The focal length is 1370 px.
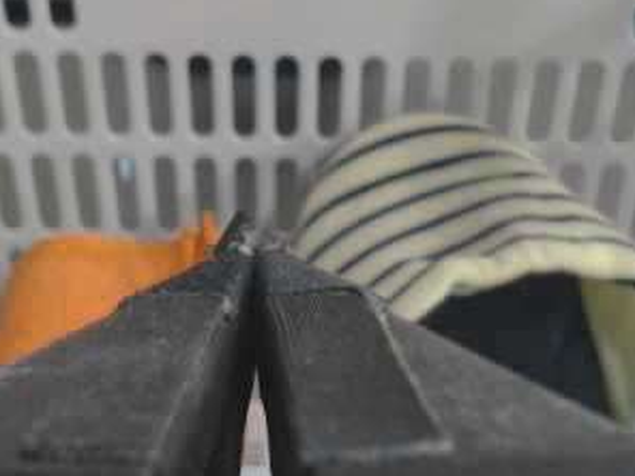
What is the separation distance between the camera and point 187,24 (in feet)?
1.362

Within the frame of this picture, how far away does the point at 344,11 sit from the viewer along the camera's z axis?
41.4 centimetres

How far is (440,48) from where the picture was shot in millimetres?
425

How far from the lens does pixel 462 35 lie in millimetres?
423
